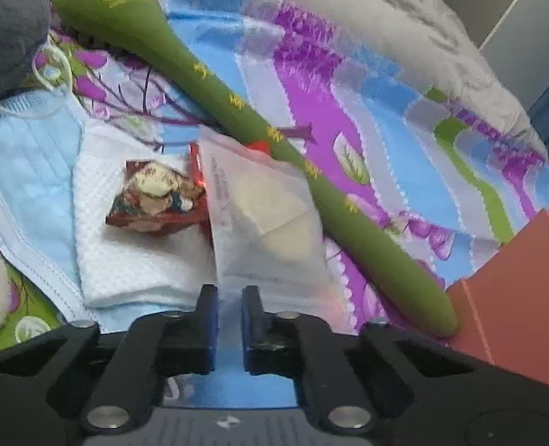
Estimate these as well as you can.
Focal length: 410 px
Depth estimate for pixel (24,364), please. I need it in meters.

0.071 m.

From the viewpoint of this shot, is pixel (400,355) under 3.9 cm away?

No.

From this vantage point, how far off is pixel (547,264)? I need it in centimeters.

23.4 cm.

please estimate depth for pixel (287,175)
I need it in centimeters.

23.3 cm.

